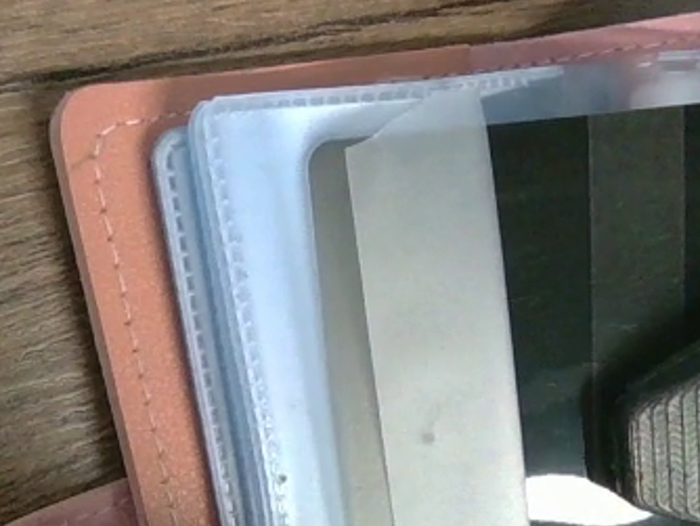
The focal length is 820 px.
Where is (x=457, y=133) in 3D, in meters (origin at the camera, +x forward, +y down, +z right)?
(0.099, -0.015, 0.012)

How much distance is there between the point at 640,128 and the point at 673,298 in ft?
0.073

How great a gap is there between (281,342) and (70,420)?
24 mm

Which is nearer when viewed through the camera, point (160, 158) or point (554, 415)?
point (160, 158)

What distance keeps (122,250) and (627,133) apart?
63 mm

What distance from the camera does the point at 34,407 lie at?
8.1 centimetres

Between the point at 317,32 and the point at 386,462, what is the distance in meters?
0.052

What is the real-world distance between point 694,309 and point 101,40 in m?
0.080

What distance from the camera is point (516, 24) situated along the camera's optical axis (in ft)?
0.404

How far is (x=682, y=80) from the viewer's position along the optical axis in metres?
0.120

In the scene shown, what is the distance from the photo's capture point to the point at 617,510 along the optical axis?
0.363 ft

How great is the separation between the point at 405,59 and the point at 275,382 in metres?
0.046

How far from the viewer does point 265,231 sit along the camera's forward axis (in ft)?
0.282

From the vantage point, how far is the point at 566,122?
10.4 cm

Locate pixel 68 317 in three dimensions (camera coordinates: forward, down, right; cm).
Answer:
(8.3, 0.6, -3.0)

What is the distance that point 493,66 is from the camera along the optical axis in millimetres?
117

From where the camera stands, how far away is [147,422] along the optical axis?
0.083m

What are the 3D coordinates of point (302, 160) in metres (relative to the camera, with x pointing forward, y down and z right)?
(0.088, -0.011, -0.005)

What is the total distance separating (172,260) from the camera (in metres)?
0.083

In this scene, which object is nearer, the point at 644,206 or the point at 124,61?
the point at 124,61
